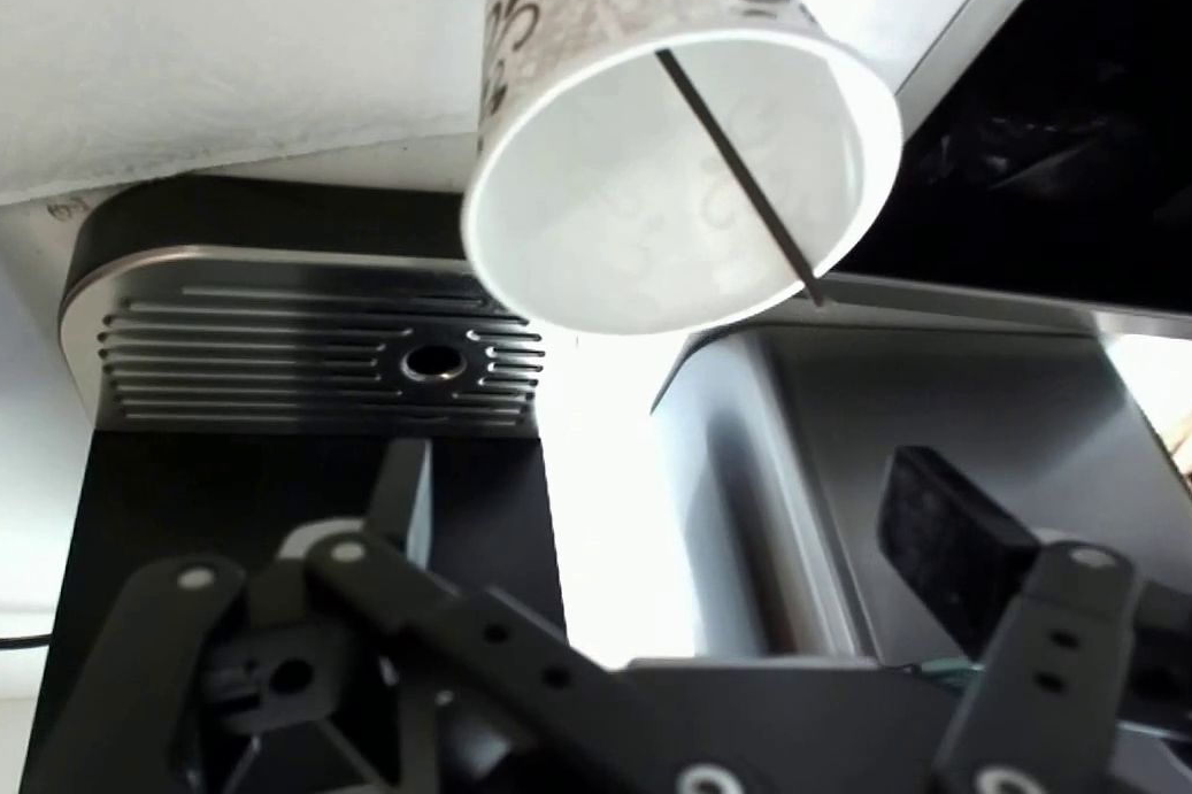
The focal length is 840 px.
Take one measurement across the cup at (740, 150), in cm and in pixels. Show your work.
Actual size ≈ 8.3 cm
Edge pixels: (479, 150), (900, 150)
Size in pixels = 900 − 479 = 421 px
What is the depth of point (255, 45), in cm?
25.4
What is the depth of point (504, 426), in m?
0.390
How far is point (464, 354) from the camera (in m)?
0.341
